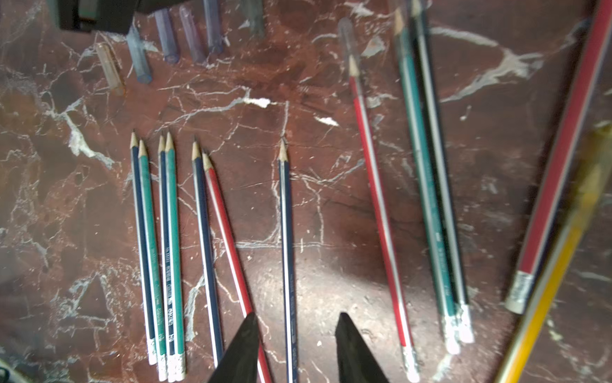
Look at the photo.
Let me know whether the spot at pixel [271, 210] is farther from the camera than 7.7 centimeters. yes
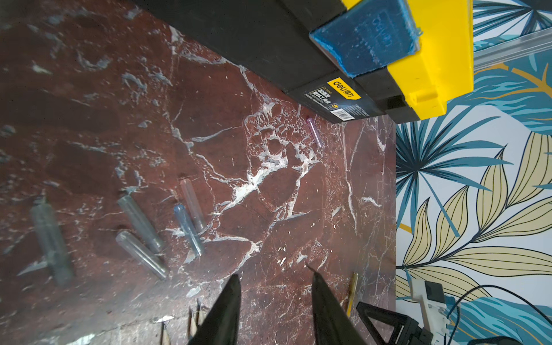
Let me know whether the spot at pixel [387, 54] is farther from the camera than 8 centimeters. yes
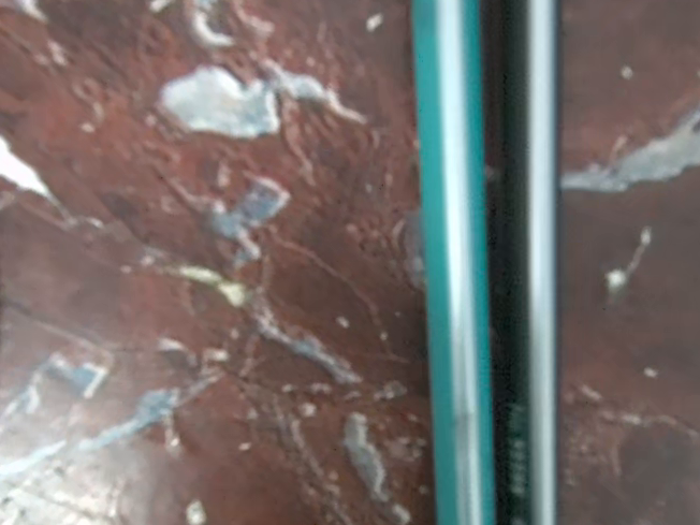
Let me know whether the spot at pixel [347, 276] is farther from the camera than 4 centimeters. yes
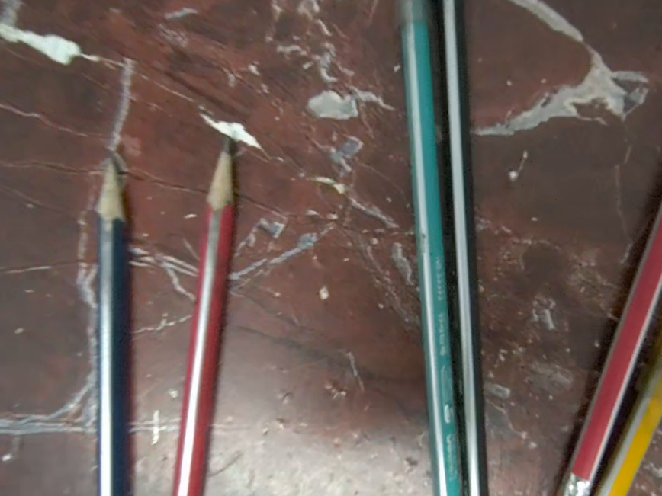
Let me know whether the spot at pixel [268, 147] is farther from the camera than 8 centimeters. yes
